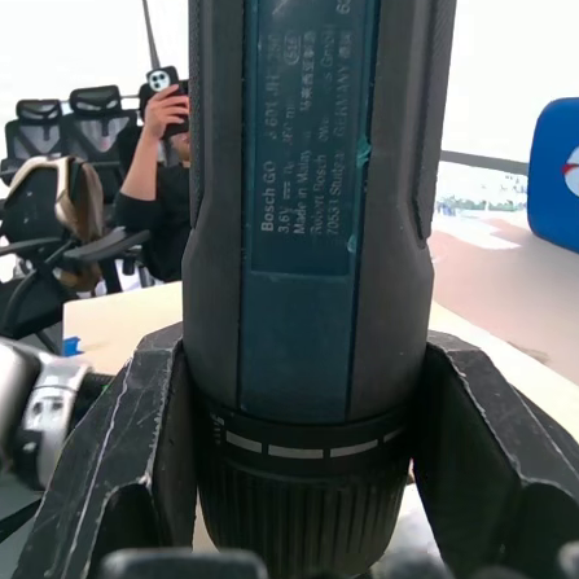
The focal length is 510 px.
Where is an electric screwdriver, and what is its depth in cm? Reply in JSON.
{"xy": [320, 70], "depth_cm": 5.9}
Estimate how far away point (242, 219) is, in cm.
6.5
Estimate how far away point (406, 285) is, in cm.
6.6
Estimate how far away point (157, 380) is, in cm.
6.9
